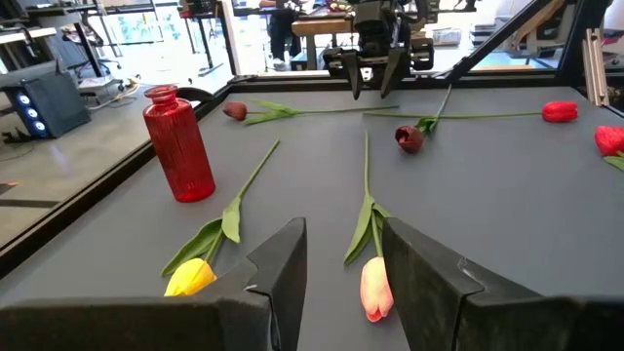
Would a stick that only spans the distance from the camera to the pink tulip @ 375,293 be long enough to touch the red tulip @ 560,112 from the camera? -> no
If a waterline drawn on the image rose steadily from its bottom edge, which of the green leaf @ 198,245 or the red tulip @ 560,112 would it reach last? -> the red tulip
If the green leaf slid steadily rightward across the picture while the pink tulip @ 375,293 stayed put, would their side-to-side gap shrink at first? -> yes
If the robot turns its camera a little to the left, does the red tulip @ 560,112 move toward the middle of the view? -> no
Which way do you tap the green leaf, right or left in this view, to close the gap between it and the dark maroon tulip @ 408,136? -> right
